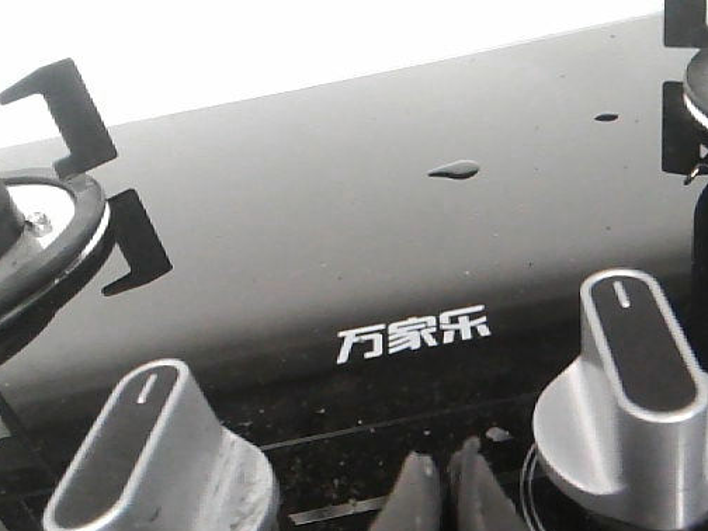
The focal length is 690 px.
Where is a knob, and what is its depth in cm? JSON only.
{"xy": [642, 438], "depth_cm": 10.9}
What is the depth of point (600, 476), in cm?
12.1
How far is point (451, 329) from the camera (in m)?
0.201
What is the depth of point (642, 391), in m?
0.111
